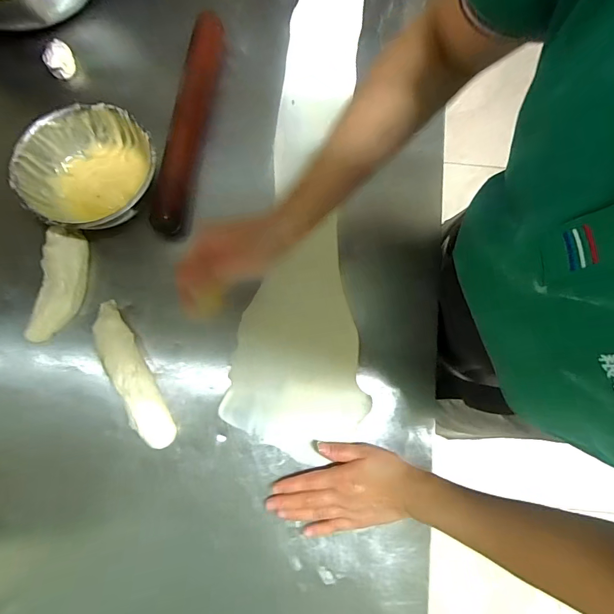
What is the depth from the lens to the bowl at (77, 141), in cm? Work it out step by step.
Edges: (8, 165), (155, 165)
Physical size across the view ≈ 18.9 cm
Size in pixels = 155 - 8 = 147 px
Focal length ≈ 380 px
Depth = focal length * physical size / size in pixels = 380 * 18.9 / 147 = 48.9 cm
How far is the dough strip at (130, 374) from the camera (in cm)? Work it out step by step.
Edges: (99, 306), (166, 447)
Physical size across the view ≈ 19.3 cm
Size in pixels = sqrt((166 - 99)^2 + (447 - 306)^2) = 156 px
Depth = focal length * physical size / size in pixels = 380 * 19.3 / 156 = 47.0 cm
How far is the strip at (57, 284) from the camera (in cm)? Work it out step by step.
Edges: (63, 228), (39, 343)
Physical size across the view ≈ 14.9 cm
Size in pixels = sqrt((63 - 39)^2 + (343 - 228)^2) = 117 px
Depth = focal length * physical size / size in pixels = 380 * 14.9 / 117 = 48.4 cm
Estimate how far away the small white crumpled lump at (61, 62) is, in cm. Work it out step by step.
Edges: (48, 42), (72, 78)
Physical size across the view ≈ 6.1 cm
Size in pixels = sqrt((72 - 48)^2 + (78 - 42)^2) = 43 px
Depth = focal length * physical size / size in pixels = 380 * 6.1 / 43 = 53.9 cm
